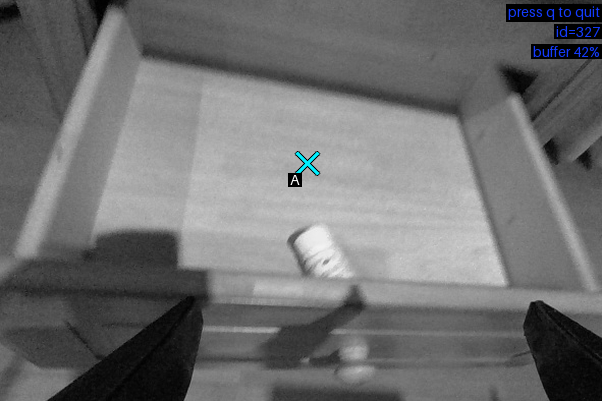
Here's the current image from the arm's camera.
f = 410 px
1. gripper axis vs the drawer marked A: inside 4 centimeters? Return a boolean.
false
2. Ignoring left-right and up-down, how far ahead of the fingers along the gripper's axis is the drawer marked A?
29.9 centimeters
